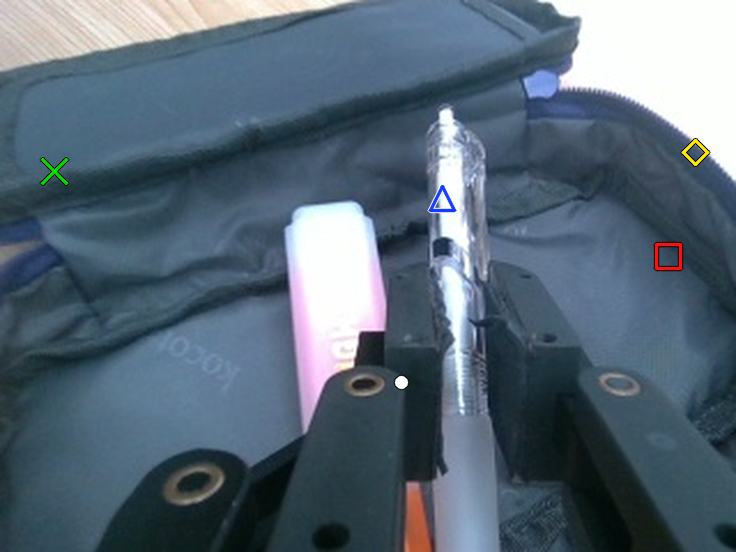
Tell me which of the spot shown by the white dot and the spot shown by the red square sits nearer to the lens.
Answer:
The spot shown by the white dot
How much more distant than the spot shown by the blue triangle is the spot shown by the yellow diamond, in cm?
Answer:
4.0 centimeters
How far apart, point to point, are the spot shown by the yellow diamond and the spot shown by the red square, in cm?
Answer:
3.5 centimeters
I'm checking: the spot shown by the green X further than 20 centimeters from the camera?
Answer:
Nope
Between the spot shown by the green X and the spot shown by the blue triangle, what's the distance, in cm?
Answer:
11.0 centimeters
